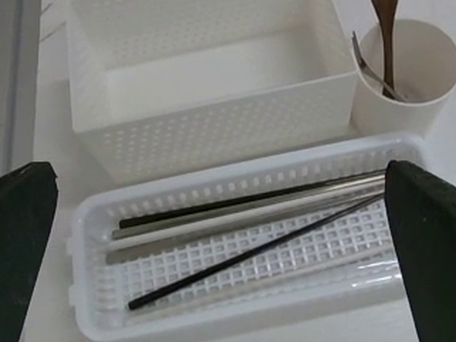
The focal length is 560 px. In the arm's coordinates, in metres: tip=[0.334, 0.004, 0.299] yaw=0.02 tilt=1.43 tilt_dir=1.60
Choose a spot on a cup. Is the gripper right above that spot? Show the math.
Cup: at (426, 54)
Spot straight below the gripper: (267, 340)
Gap right in the image ≈ 0.132 m
Gap up in the image ≈ 0.194 m
Image right, in the arm's axes = (cos(yaw), sin(yaw)) = (cos(0.02), sin(0.02)) = (1.000, 0.020)
Image up, in the arm's axes = (-sin(yaw), cos(yaw)) = (-0.020, 1.000)
Move = gap right × image right + gap up × image up = 0.132 × (1.000, 0.020) + 0.194 × (-0.020, 1.000) = (0.128, 0.197) m
Goal = tip + move = (0.334, 0.004) + (0.128, 0.197) = (0.462, 0.201) m
Distance to move = √(0.128² + 0.197²) = 0.235 m
Lined up (within 0.02 m)? 0.235 ≥ 0.02, so no
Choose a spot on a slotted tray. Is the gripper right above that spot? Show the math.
Slotted tray: at (344, 260)
Spot straight below the gripper: (267, 340)
Gap right in the image ≈ 0.058 m
Gap up in the image ≈ 0.054 m
Image right, in the arm's axes = (cos(yaw), sin(yaw)) = (cos(0.02), sin(0.02)) = (1.000, 0.020)
Image up, in the arm's axes = (-sin(yaw), cos(yaw)) = (-0.020, 1.000)
Move = gap right × image right + gap up × image up = 0.058 × (1.000, 0.020) + 0.054 × (-0.020, 1.000) = (0.057, 0.055) m
Goal = tip + move = (0.334, 0.004) + (0.057, 0.055) = (0.391, 0.059) m
Distance to move = √(0.057² + 0.055²) = 0.079 m
Lined up (within 0.02 m)? 0.079 ≥ 0.02, so no
